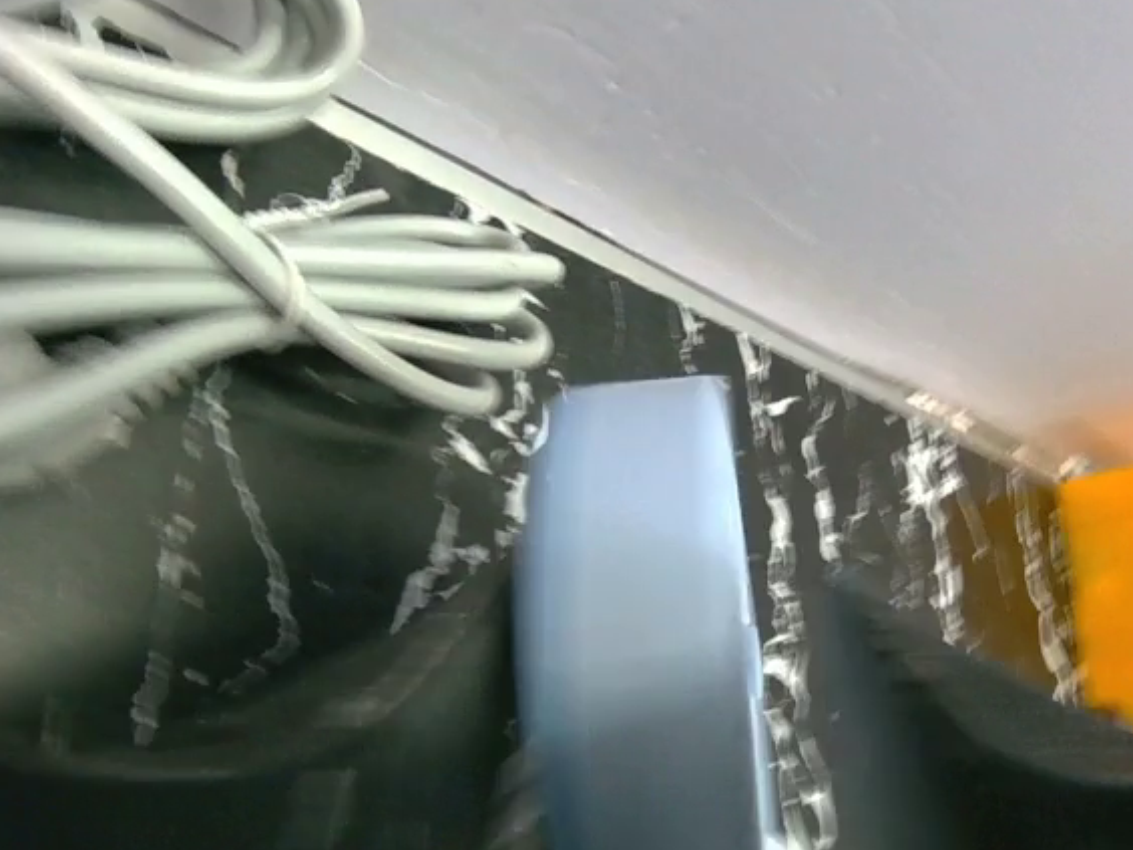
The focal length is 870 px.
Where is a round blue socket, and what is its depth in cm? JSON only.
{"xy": [637, 633], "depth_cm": 11.9}
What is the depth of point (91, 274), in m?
0.15
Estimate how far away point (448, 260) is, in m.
0.21
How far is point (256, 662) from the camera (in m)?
0.18
